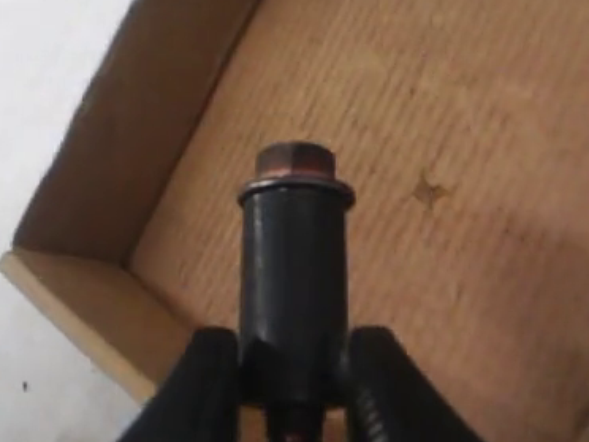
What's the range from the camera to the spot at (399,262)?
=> 19.1 cm
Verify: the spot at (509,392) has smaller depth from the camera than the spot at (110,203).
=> yes
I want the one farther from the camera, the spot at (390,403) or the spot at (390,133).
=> the spot at (390,133)
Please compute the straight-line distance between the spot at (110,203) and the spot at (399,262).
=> 9.7 cm
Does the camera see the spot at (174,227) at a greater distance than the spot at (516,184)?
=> yes
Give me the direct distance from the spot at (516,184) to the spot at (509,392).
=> 4.6 cm
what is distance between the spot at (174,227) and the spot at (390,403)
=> 15.5 cm
